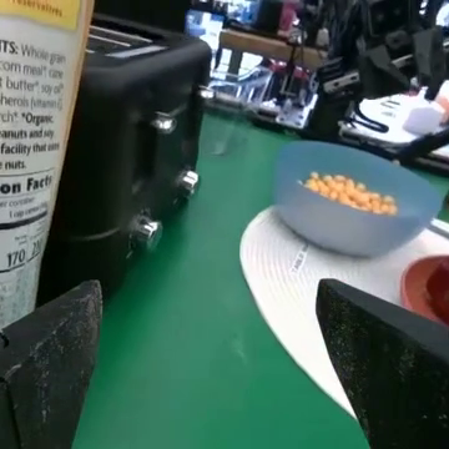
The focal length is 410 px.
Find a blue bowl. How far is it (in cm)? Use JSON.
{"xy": [357, 232], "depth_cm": 37.9}
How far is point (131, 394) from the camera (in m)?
0.26
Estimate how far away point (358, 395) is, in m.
0.09
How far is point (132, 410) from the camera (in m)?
0.25
